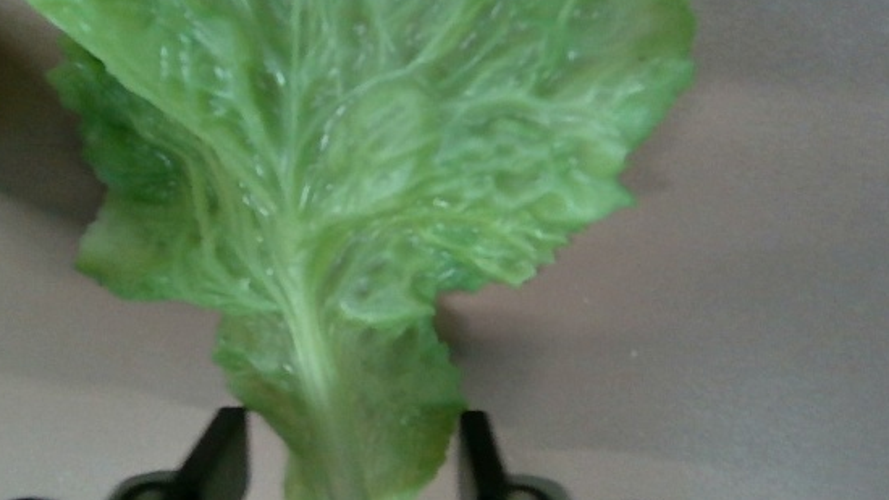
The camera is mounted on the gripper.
- gripper move to the green lettuce leaf at x=377, y=54 (L/R, U/D, F/B) (millimeters; positive means left and up and forward): (-7, +92, -52)
